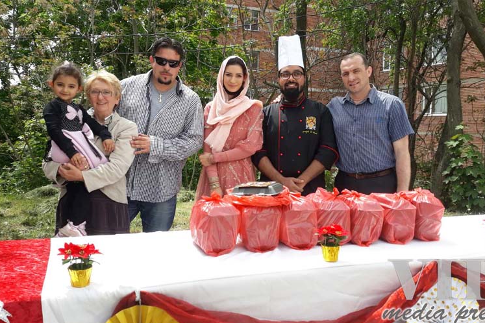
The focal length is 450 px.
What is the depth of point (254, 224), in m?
1.786
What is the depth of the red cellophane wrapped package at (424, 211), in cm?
198.7
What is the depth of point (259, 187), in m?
1.866
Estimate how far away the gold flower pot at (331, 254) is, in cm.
167.3
